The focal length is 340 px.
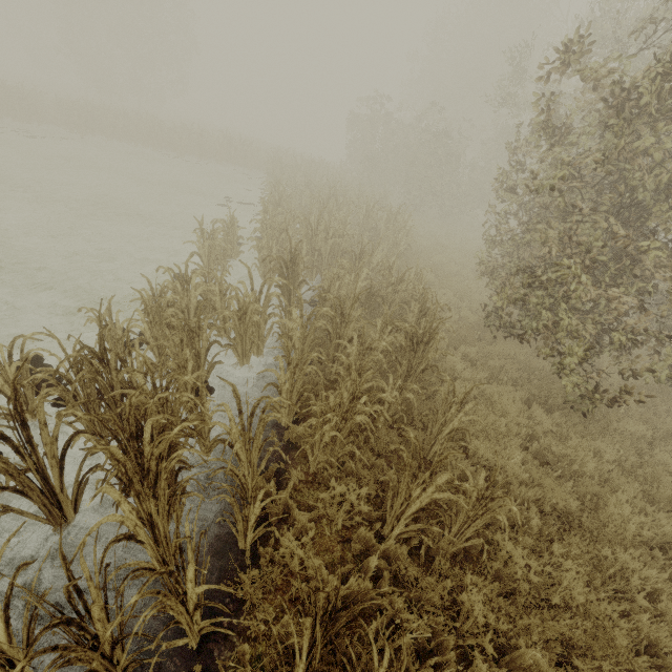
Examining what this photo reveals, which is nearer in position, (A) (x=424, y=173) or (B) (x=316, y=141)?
(A) (x=424, y=173)

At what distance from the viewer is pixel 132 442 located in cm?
295

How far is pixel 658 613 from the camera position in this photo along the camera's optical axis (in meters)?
3.61

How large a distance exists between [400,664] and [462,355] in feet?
21.1

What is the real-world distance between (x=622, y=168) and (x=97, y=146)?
25.5 meters

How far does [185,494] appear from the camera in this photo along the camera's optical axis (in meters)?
3.46

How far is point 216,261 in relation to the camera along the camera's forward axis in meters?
9.48

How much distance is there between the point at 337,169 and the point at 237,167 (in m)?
7.19

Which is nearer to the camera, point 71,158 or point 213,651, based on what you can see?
point 213,651

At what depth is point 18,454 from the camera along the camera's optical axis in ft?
9.39

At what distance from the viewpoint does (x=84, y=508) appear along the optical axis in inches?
149

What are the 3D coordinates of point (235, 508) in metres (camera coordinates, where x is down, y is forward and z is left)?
(1.65, 3.21, 0.96)

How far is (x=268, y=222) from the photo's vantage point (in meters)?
9.79

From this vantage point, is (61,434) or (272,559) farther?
(61,434)

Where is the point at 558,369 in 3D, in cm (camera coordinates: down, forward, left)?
(60, 610, -403)

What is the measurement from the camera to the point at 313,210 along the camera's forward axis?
13086 millimetres

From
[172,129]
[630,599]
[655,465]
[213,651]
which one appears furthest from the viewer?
[172,129]

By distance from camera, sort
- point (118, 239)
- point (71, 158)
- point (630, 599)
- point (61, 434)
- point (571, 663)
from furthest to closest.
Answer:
point (71, 158)
point (118, 239)
point (61, 434)
point (630, 599)
point (571, 663)

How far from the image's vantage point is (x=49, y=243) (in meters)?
9.47

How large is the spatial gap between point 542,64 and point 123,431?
7.24 meters

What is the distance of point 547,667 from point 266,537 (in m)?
2.81

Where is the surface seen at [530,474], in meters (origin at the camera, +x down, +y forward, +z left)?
(2.07, 5.03, -2.92)
